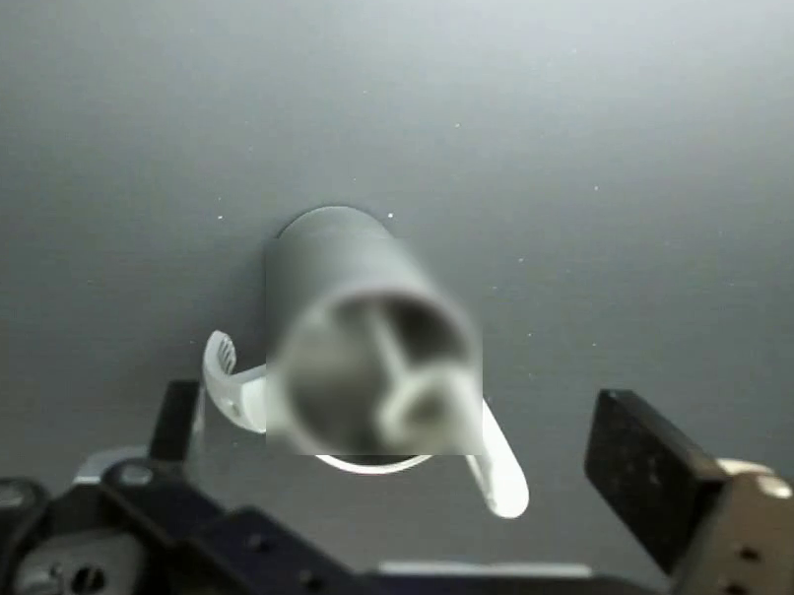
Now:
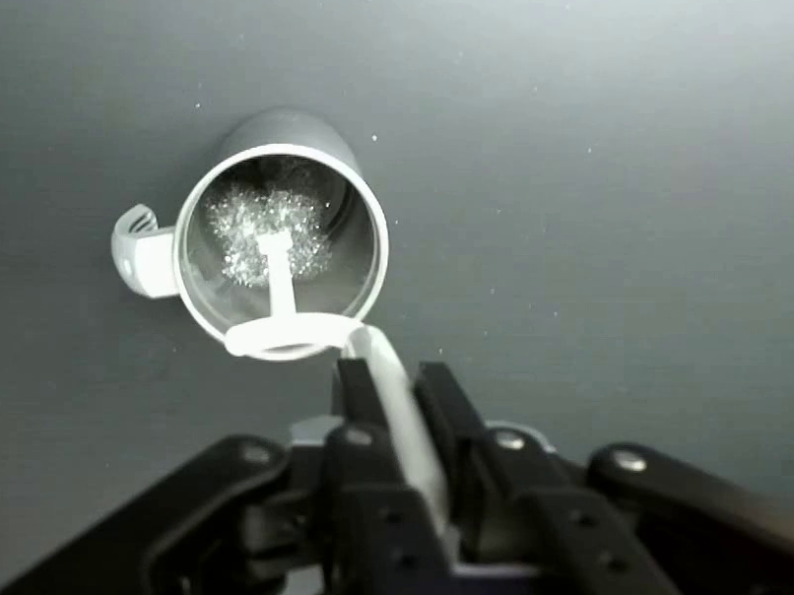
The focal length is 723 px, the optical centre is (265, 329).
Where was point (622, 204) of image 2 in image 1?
[646, 237]
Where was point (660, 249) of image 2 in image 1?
[692, 273]
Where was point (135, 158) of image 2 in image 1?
[174, 277]
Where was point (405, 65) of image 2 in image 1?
[414, 148]
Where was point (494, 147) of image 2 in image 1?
[512, 207]
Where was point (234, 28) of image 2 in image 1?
[248, 143]
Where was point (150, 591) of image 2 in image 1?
on the gripper
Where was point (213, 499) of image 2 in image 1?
on the gripper
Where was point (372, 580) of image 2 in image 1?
on the gripper
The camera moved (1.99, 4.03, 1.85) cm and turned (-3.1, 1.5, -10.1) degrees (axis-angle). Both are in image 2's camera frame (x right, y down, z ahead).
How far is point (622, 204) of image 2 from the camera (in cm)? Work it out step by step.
In image 1: (646, 237)
Lens distortion: small
Corrected for the turn = (646, 237) rotated by (3.1, -1.5, 10.1) degrees = (638, 265)
Shift in y = 265 - 204 = 61 px
Pixels from centre = 265 - 329 = -64 px
Depth = (focal length · move down - pixels from centre · move ahead) / shift = (723 · 4.03 - (-64) · 1.85) / 61 = (2913.69 - (-118.4)) / 61 = 3032.09 / 61 = 49.7 cm
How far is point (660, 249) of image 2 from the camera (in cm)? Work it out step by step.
In image 1: (692, 273)
Lens distortion: small
Corrected for the turn = (692, 273) rotated by (3.1, -1.5, 10.1) degrees = (675, 308)
Shift in y = 308 - 249 = 59 px
Pixels from centre = 308 - 329 = -21 px
Depth = (focal length · move down - pixels from centre · move ahead) / shift = (723 · 4.03 - (-21) · 1.85) / 59 = (2913.69 - (-38.85)) / 59 = 2952.54 / 59 = 50.0 cm
